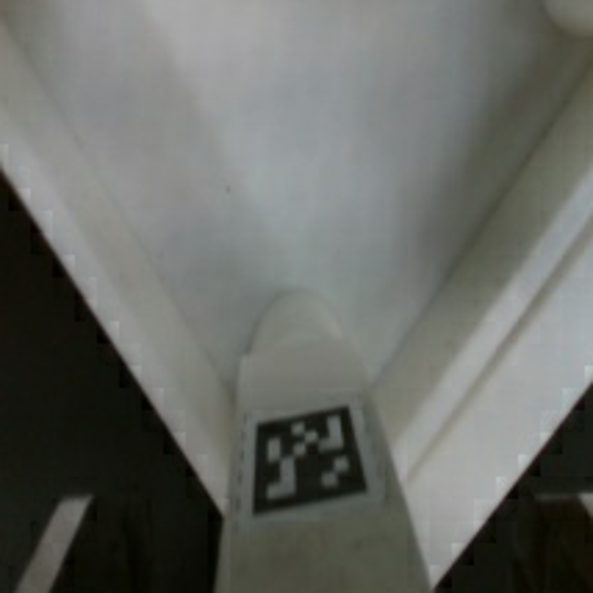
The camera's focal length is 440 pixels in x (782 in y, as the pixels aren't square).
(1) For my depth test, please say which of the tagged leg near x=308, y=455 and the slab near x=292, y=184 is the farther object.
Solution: slab
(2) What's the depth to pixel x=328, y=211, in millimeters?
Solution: 137
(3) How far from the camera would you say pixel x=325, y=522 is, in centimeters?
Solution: 7.0
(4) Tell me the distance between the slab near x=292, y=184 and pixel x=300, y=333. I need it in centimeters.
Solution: 2.8
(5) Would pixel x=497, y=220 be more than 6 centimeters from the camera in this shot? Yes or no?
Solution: yes
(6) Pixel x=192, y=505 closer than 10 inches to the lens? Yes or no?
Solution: yes
